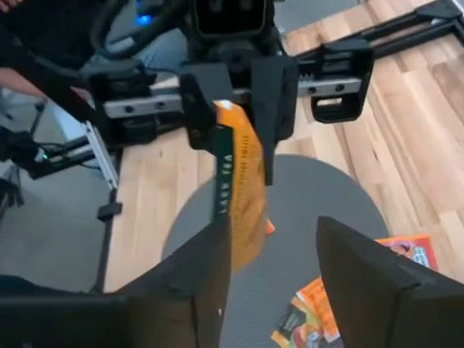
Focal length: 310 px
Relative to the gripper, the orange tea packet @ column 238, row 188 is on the left.
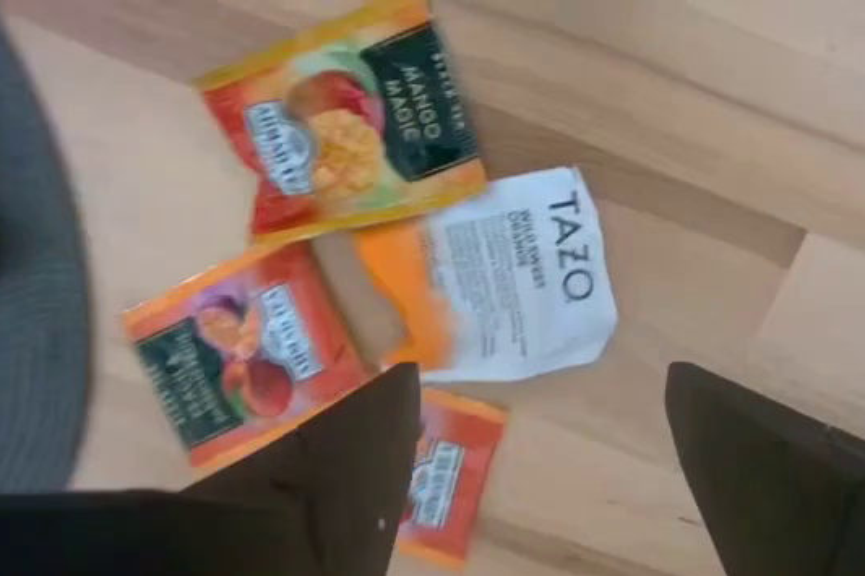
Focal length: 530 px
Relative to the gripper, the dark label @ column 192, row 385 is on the left.
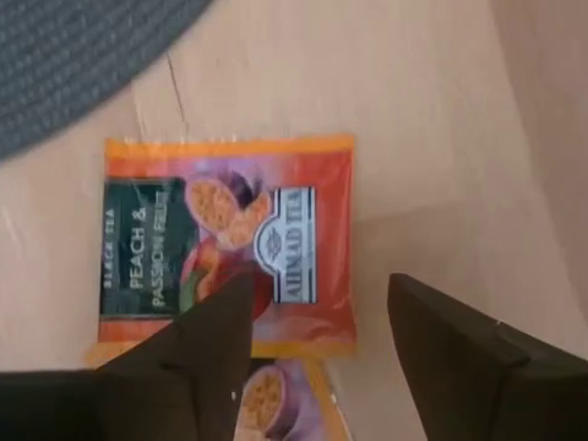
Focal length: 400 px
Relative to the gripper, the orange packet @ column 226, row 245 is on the left.
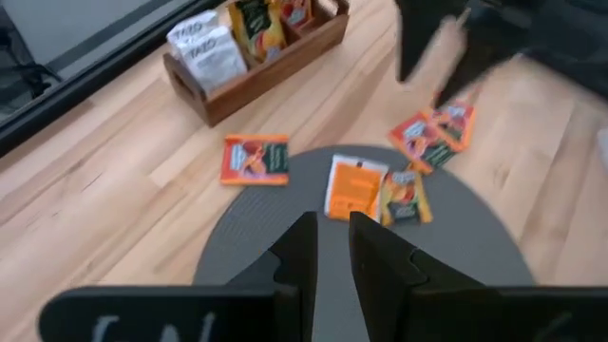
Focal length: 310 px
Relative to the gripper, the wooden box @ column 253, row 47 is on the left.
